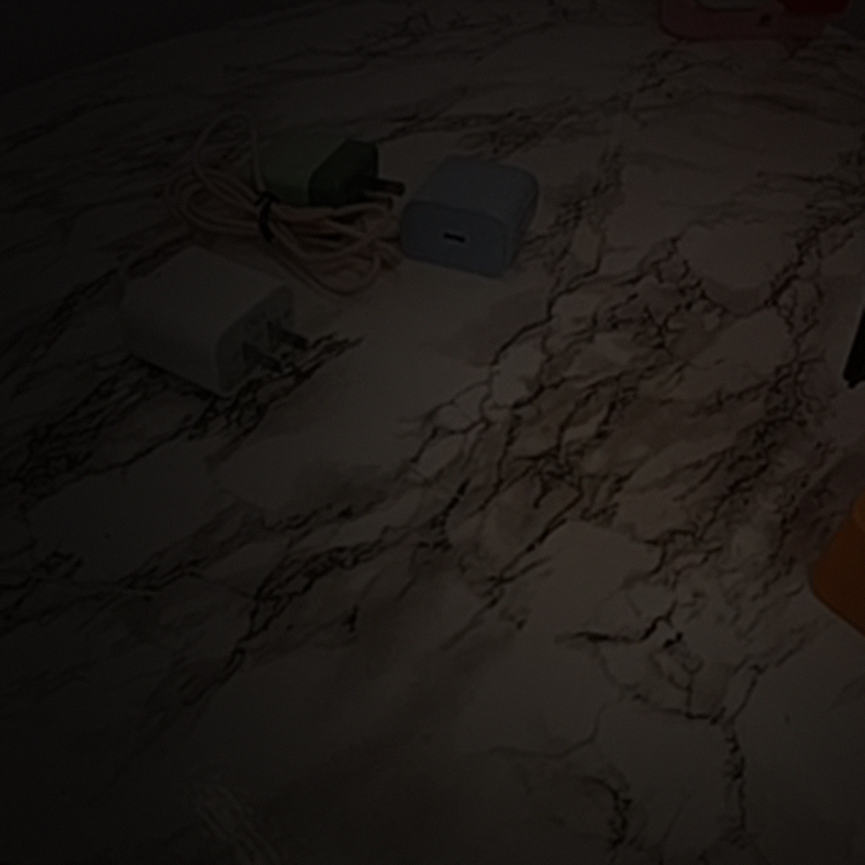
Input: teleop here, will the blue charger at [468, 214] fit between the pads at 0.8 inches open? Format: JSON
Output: {"value": false}
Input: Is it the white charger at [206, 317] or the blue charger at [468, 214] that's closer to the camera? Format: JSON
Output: {"value": "white charger"}
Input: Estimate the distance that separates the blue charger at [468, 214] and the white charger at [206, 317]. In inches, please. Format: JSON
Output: {"value_in": 4.2}
